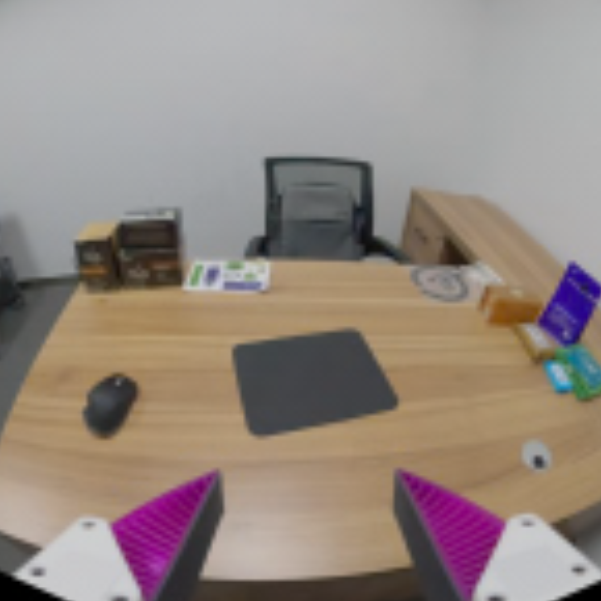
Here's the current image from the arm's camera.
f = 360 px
**Question:** Report the depth value at the black office chair at pixel (x=325, y=205).
Options: 2298 millimetres | 4153 millimetres | 1272 millimetres | 7504 millimetres
**Answer:** 1272 millimetres

**Question:** Guess how far the purple card at pixel (x=578, y=300) is from the lens.
Options: 705 millimetres | 1173 millimetres
**Answer:** 705 millimetres

**Question:** From the camera, how far is the wooden desk at pixel (x=263, y=482)?
Options: 221 millimetres | 450 millimetres | 108 millimetres
**Answer:** 450 millimetres

